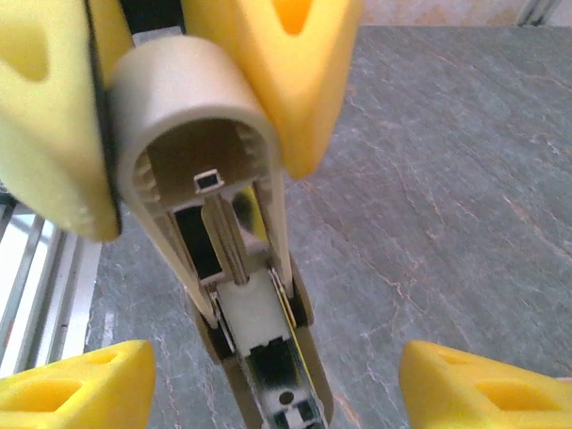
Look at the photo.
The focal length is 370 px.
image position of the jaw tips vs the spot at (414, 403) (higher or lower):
higher
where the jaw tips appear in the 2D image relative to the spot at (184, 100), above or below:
below
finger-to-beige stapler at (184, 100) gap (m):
0.072
